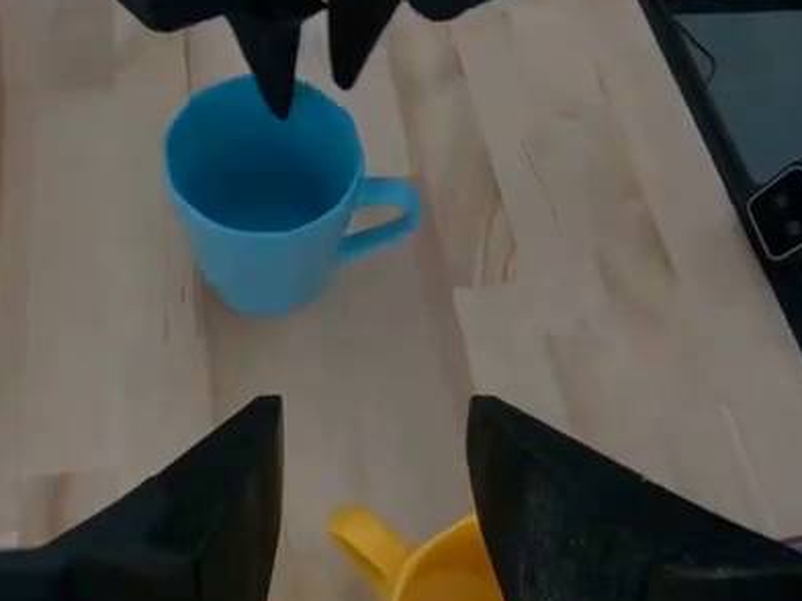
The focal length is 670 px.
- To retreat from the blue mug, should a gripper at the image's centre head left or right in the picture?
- right
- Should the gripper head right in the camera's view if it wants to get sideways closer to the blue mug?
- no
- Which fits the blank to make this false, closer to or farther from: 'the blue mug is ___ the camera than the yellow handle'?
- closer to
